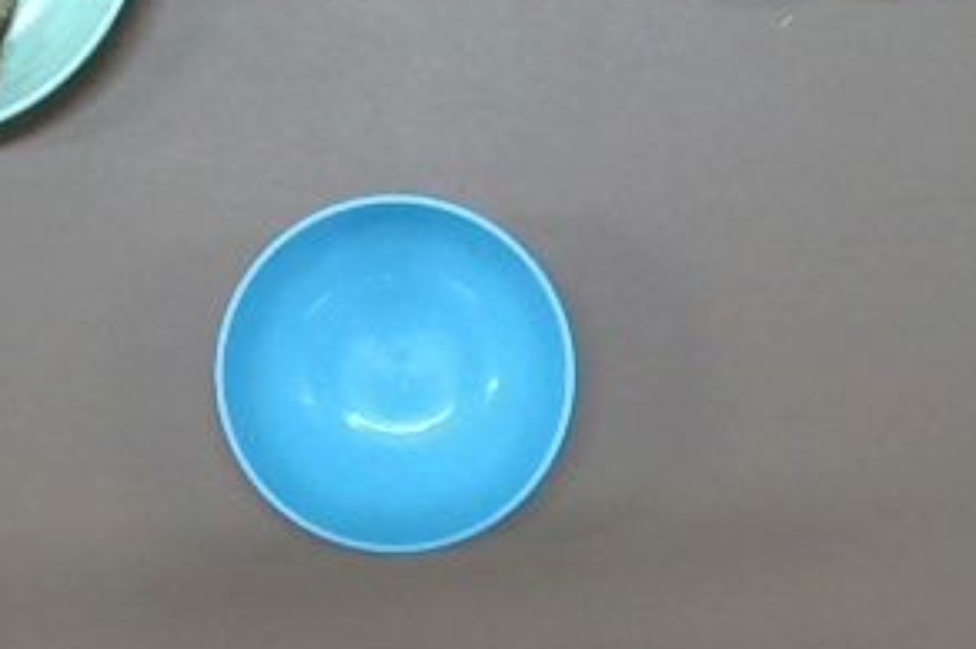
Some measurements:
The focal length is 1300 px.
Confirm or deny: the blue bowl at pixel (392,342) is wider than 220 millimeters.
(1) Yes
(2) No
(2) No
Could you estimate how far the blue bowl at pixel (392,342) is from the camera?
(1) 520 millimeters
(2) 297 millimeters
(1) 520 millimeters
